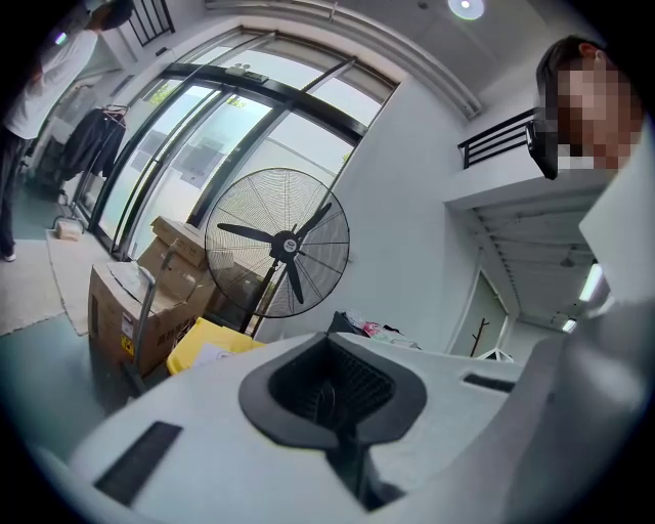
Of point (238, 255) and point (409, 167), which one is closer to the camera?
point (238, 255)

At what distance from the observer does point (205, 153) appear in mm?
1198

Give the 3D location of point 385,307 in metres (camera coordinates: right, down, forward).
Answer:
(0.537, 0.450, 1.329)

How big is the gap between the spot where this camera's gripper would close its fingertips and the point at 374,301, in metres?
1.30

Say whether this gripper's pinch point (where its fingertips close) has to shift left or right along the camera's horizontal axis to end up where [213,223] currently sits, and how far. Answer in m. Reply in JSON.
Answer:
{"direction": "left", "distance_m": 0.522}

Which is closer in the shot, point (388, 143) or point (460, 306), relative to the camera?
point (388, 143)

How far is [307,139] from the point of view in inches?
58.71

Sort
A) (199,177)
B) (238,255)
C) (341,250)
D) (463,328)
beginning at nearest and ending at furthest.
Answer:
(238,255)
(341,250)
(199,177)
(463,328)

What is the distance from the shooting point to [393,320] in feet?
4.46

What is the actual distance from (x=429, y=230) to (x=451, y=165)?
1.21 metres

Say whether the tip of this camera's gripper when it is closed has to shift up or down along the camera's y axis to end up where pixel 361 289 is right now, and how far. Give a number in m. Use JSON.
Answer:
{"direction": "down", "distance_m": 0.204}

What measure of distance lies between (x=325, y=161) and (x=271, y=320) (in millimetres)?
1666

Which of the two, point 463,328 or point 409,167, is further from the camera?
point 463,328

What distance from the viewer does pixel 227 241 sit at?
25.48 inches

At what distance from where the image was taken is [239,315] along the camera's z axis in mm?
1619

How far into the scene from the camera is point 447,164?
1.58 meters

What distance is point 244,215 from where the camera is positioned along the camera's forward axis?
2.174ft

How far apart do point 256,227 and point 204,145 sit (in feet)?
5.09

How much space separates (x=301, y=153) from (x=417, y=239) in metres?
1.52

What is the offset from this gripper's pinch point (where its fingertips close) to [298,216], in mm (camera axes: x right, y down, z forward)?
(-158, -277, 682)

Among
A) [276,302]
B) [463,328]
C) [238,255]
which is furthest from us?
[463,328]

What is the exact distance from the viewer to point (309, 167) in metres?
1.49

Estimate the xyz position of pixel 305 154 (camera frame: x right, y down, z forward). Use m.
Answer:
(-0.231, -1.141, 1.484)

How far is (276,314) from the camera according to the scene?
0.79 meters

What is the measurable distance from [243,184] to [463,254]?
2.44 metres

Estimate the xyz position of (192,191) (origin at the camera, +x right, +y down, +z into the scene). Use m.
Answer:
(-1.349, -0.675, 1.194)

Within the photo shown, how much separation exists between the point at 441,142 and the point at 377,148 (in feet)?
4.21
